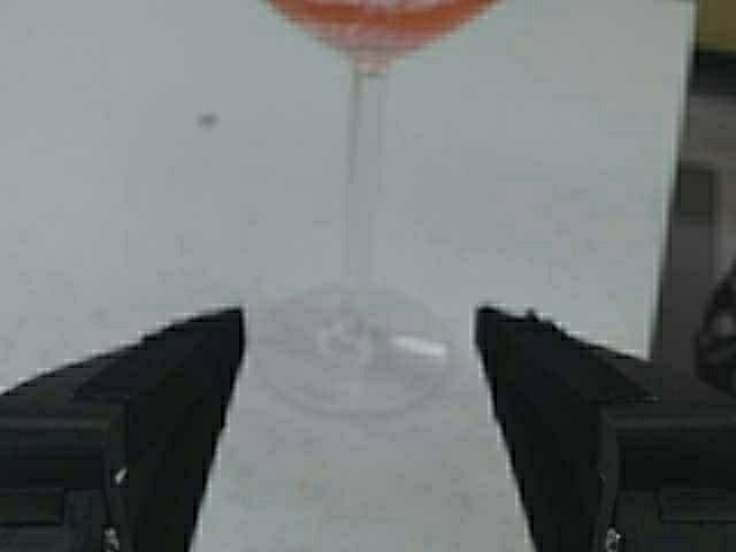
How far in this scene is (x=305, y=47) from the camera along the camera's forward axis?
1.681 feet

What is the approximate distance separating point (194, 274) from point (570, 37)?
363 millimetres

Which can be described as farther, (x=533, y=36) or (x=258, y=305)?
(x=533, y=36)

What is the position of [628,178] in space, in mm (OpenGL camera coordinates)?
(122, 57, -363)

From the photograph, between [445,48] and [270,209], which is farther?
[445,48]

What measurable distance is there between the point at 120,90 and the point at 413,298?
0.865 ft

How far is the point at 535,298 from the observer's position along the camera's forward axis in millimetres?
285

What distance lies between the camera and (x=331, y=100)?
43.6 centimetres

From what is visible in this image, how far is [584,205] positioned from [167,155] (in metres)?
0.200

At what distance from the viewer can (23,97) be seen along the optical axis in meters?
0.434

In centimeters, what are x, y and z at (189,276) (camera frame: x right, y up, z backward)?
(-6.9, 0.8, -28.8)

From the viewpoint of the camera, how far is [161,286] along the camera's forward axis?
0.283 metres

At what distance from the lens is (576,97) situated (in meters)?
0.444

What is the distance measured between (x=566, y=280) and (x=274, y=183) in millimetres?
141

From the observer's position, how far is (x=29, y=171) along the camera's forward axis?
357 millimetres

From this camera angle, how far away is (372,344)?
0.259 metres

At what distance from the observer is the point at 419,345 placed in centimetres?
25.7

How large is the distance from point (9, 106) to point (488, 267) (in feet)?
0.955

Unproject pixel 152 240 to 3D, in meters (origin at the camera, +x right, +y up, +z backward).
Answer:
(-0.089, 0.024, -0.310)

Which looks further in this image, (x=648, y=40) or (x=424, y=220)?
(x=648, y=40)

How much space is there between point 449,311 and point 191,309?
0.301ft
